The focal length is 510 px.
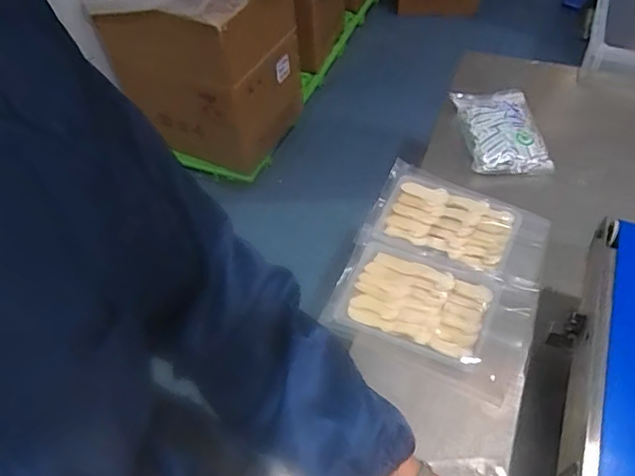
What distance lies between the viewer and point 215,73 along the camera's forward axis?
5.894ft

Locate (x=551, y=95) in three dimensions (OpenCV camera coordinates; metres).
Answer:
(0.574, -0.349, 1.248)

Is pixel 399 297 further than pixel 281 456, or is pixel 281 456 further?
pixel 399 297

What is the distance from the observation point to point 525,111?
0.990 meters

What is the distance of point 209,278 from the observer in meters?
0.376

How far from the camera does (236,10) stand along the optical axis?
169.1cm

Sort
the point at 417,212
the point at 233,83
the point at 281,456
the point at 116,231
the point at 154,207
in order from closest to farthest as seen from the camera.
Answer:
1. the point at 116,231
2. the point at 154,207
3. the point at 281,456
4. the point at 417,212
5. the point at 233,83

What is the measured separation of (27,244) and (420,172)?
0.754 metres

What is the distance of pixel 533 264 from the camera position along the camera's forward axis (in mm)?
781

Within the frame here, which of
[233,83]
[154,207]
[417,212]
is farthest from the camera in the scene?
[233,83]

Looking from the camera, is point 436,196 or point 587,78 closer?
point 436,196

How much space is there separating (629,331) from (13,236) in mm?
739

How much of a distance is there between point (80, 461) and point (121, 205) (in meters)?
0.138

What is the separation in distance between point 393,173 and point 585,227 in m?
0.324

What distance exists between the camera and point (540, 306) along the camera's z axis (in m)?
0.749

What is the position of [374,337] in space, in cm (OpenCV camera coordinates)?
(8.0, 14.0, 71.7)

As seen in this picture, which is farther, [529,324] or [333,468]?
[529,324]

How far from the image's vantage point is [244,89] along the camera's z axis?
5.875 feet

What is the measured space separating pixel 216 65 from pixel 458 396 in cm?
147.3

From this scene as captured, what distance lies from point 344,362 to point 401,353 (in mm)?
324

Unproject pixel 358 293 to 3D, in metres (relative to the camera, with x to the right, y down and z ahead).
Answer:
(0.061, 0.082, 0.757)

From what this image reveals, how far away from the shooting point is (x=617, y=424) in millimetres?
702

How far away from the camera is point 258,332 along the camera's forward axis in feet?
1.290
